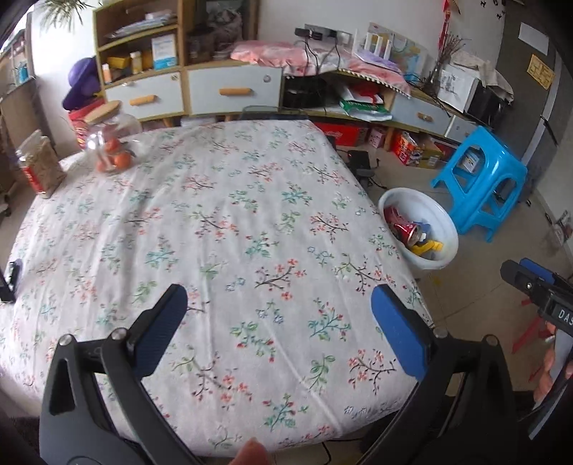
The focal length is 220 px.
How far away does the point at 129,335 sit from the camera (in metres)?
0.062

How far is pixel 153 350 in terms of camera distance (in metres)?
0.068

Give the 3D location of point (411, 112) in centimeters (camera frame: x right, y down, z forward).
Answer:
(68.5, -57.8, 87.3)

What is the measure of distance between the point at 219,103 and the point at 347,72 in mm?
546

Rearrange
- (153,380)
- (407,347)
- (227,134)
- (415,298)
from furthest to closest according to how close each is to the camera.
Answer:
1. (227,134)
2. (415,298)
3. (153,380)
4. (407,347)

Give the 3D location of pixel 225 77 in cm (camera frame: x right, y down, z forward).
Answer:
(-20.0, -56.0, 68.7)

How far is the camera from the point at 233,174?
0.363m

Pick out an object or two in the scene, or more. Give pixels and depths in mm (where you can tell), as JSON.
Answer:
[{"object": "grain-filled jar", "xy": [41, 168]}, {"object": "floral tablecloth", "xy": [222, 229], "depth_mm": 289}]

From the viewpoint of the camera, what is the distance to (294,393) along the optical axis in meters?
0.166

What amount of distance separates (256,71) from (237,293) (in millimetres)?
798

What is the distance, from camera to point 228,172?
36.6 centimetres

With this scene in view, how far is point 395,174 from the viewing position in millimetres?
979

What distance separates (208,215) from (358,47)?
1116 mm

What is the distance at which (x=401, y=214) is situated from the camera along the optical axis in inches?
17.52

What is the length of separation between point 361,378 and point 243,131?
1.620ft

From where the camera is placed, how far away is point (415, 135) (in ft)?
3.284

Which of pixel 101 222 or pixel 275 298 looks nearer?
pixel 275 298
